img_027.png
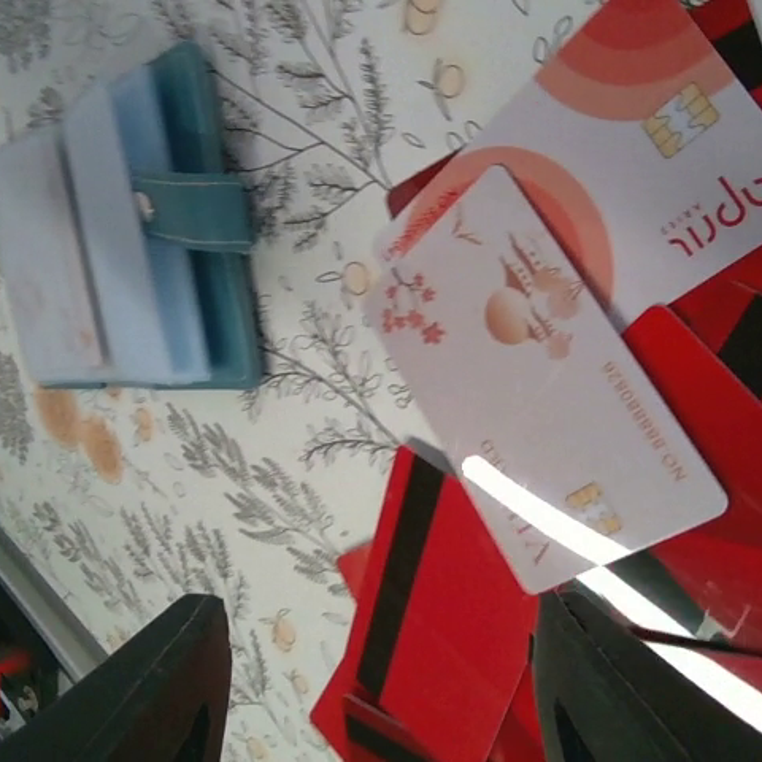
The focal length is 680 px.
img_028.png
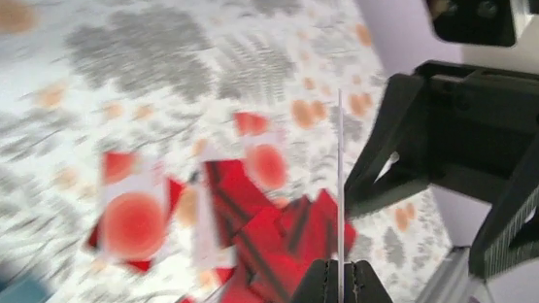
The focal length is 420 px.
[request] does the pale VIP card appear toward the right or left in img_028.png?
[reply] Left
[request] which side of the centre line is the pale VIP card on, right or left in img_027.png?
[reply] Right
